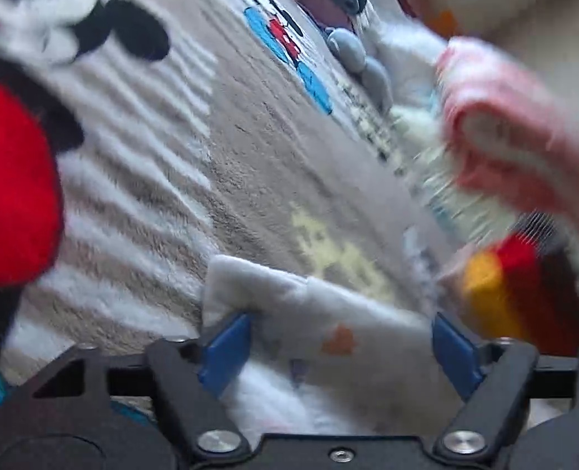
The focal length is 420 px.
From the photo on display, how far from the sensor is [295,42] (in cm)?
60.0

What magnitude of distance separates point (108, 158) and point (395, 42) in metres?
1.200

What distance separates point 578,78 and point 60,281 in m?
1.869

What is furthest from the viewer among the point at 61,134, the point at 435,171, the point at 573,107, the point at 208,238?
the point at 573,107

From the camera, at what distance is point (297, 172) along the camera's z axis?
0.323 meters

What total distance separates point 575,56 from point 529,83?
2.685ft

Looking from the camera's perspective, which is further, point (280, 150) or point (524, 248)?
point (524, 248)

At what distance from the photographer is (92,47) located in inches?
6.95

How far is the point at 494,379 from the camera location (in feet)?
0.246

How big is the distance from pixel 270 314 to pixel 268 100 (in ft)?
0.808

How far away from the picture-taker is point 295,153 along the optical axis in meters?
0.342

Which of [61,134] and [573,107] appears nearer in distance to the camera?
[61,134]

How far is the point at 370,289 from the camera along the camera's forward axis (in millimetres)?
335

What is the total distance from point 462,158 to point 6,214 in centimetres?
95.2

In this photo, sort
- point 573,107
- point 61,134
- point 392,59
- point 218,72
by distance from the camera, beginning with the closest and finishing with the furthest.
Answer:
point 61,134
point 218,72
point 392,59
point 573,107

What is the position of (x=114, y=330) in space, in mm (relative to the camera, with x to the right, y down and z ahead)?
(-56, 30, 121)

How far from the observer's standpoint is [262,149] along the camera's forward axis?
0.954ft

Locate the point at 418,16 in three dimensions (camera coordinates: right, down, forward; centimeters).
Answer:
(51.9, -92.4, 151.3)

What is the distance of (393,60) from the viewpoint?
1.124 meters

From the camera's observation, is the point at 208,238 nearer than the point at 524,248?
Yes

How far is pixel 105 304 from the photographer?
4.86 inches

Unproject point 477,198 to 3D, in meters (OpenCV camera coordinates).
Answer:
(0.422, -0.082, 0.868)

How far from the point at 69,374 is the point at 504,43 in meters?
2.079
